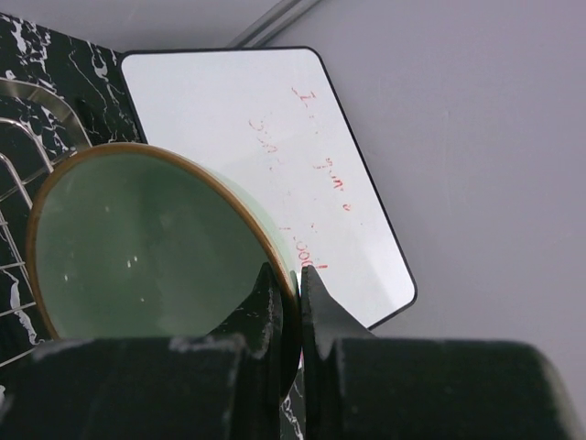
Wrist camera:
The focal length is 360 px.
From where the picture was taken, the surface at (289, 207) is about 46 cm away.
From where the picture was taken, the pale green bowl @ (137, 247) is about 16 cm away.
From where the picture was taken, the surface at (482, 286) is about 51 cm away.
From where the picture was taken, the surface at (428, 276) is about 54 cm away.
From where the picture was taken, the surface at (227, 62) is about 47 cm away.
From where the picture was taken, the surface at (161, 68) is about 43 cm away.
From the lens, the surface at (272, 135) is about 47 cm away.
